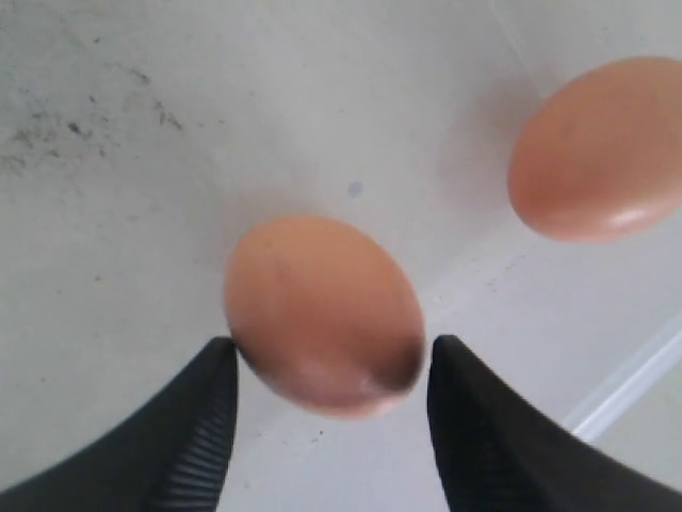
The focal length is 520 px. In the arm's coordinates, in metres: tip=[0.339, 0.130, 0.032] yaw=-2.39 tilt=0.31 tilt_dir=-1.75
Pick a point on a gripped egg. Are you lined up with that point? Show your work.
Gripped egg: pixel (321, 309)
Where the gripper would land: (337, 373)
Offset right in the image: about -0.006 m
Offset up in the image: about 0.018 m
Image right, in the arm's axes = (cos(yaw), sin(yaw)) = (cos(-2.39), sin(-2.39)) = (-0.731, -0.683)
Image up, in the arm's axes = (-sin(yaw), cos(yaw)) = (0.683, -0.731)
Move = offset right * image right + offset up * image up = -0.006 * (-0.731, -0.683) + 0.018 * (0.683, -0.731) = (0.017, -0.009) m
New position = tip + move = (0.339, 0.130) + (0.017, -0.009) = (0.356, 0.121) m
Distance to move = sqrt(0.017^2 + (-0.009)^2) = 0.019 m
Lined up (within 0.02 m)? 0.019 < 0.02, so yes
